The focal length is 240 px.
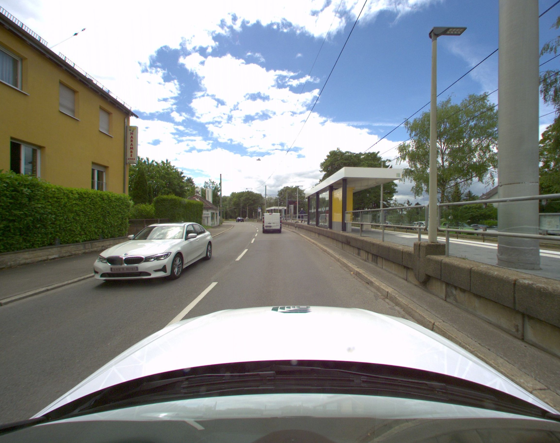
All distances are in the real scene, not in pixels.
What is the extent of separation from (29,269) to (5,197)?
2031mm

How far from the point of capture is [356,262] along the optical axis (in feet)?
23.4

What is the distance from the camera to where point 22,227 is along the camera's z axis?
7.14 m

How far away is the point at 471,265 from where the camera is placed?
320cm

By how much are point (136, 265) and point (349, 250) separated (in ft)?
22.7

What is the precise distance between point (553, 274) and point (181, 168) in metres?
26.2

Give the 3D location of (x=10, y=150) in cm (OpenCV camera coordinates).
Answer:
(-1015, -264, 922)

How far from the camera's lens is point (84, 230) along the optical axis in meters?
9.55

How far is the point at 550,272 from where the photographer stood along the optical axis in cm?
260

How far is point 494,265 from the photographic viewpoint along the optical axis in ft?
10.4

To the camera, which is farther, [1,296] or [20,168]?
[20,168]

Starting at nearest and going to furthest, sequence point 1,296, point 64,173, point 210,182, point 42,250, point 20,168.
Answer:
point 1,296, point 42,250, point 20,168, point 64,173, point 210,182

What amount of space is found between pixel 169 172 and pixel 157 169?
3.31 feet

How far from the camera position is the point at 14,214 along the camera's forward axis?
6.92 metres

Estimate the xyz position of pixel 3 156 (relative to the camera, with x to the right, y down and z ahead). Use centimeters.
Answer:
(-1016, -235, 899)

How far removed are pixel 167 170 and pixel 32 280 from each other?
19264 millimetres

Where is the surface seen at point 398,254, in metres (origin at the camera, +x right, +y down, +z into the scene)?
(2.59, 0.71, 5.05)

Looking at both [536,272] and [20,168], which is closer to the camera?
[536,272]

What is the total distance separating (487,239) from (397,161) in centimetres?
1349

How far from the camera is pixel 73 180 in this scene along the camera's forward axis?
39.7 ft

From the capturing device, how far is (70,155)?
1189 cm

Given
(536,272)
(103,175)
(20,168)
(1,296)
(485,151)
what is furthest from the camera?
(485,151)
